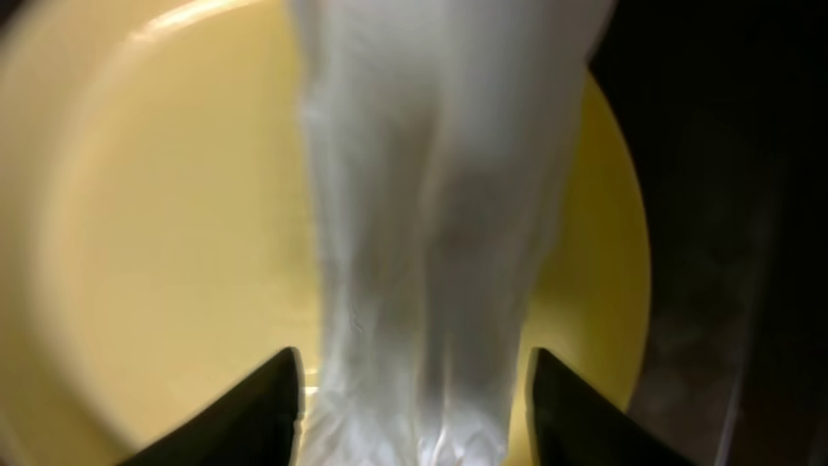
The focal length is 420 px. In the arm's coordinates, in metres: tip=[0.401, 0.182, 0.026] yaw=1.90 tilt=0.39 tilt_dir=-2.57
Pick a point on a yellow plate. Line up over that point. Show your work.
Yellow plate: pixel (159, 293)
Going straight down, the gripper lands at: (414, 363)
Offset right in the image ≈ -0.082 m
Offset up in the image ≈ 0.013 m
Image right, in the arm's axes = (cos(yaw), sin(yaw)) = (cos(1.90), sin(1.90)) = (-0.323, 0.946)
Image up, in the arm's axes = (-sin(yaw), cos(yaw)) = (-0.946, -0.323)
Move = offset right · image right + offset up · image up = -0.082 · (-0.323, 0.946) + 0.013 · (-0.946, -0.323) = (0.014, -0.082) m
Target = tip + move = (0.401, 0.182) + (0.014, -0.082) = (0.415, 0.100) m
Distance to move = √(0.014² + (-0.082)²) = 0.083 m
Lined up to begin with (within 0.02 m)? 0.083 ≥ 0.02, so no
